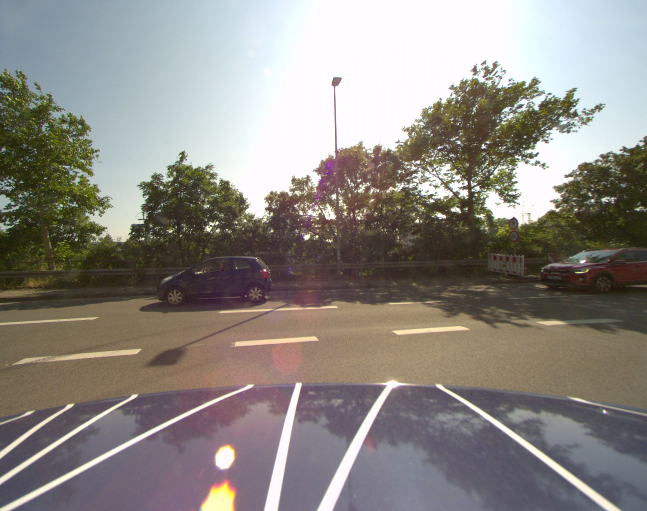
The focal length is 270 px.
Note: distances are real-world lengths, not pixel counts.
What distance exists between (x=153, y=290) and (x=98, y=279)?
4779 millimetres

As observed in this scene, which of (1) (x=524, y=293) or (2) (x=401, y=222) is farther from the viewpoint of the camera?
(2) (x=401, y=222)

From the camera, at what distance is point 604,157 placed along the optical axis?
2174cm

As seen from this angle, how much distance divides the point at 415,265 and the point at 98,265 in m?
16.4

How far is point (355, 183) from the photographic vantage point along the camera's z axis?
55.6 feet

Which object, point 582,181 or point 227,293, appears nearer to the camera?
point 227,293

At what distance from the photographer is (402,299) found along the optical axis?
9.94 meters

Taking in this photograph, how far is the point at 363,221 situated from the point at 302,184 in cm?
503

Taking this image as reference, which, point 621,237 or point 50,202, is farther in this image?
point 621,237

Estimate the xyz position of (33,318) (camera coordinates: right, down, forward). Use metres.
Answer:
(-8.22, 1.79, 7.06)

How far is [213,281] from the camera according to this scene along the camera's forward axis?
27.2ft

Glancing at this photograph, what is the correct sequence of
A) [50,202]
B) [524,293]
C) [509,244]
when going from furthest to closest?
[509,244]
[50,202]
[524,293]

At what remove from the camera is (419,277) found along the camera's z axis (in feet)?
49.4

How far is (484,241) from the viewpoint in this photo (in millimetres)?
16632

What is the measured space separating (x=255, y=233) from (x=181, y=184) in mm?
4465

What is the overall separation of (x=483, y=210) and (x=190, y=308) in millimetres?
19681

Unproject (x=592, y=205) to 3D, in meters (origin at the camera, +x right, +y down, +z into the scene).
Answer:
(19.85, -3.75, 22.22)

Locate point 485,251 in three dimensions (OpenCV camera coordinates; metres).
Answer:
(9.92, -0.29, 18.01)

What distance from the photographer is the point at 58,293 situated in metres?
10.9

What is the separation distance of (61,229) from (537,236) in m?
29.3

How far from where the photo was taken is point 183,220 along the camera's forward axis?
1285cm

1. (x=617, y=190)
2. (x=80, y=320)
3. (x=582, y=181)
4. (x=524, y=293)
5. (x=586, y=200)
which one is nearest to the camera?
(x=80, y=320)

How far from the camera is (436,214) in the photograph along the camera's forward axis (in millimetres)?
19891
